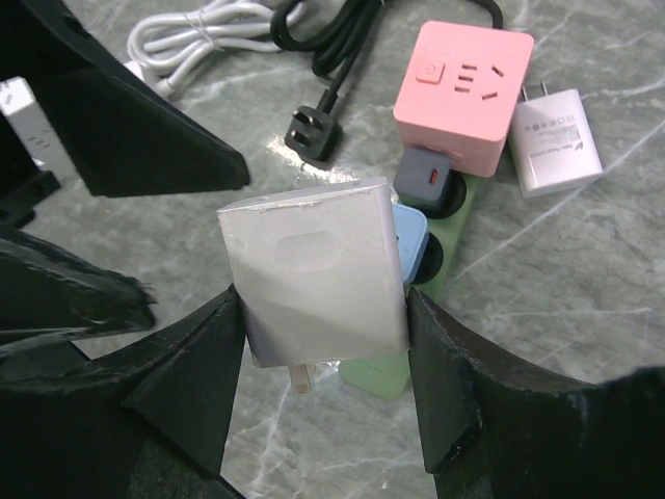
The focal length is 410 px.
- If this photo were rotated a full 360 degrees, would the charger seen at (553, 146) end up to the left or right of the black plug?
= right
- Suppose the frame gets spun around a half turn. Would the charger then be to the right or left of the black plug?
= left
